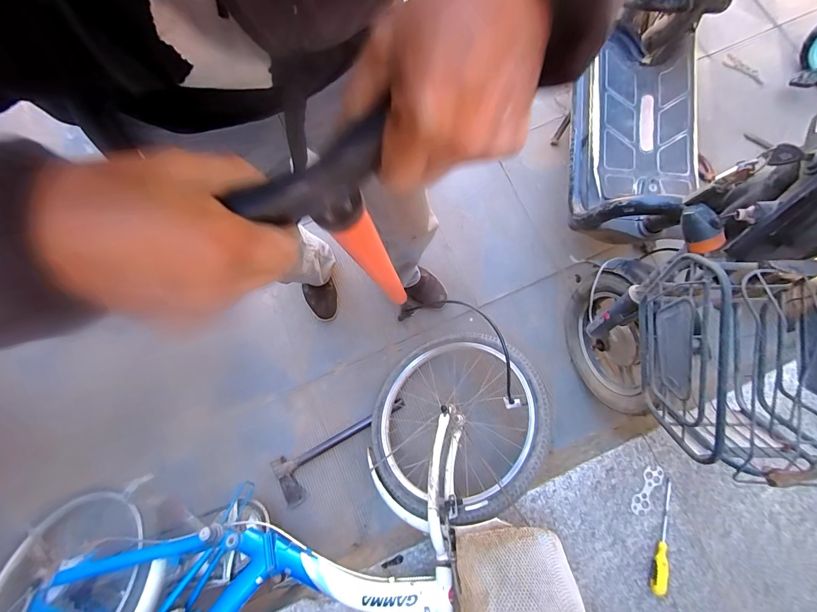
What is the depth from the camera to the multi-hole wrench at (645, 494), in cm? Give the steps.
Opposite edges: (658, 466), (637, 515)
Physical size across the view ≈ 12.5 cm
Apparent size = √((658 - 637)² + (515 - 466)²) = 53 px
Focal length ≈ 360 px
Depth = focal length · physical size / apparent size = 360 · 12.5 / 53 = 84.9 cm
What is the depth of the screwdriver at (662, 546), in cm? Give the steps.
Opposite edges: (667, 479), (659, 597)
Physical size across the view ≈ 26.4 cm
Apparent size = √((667 - 659)² + (597 - 479)²) = 118 px
Depth = focal length · physical size / apparent size = 360 · 26.4 / 118 = 80.5 cm
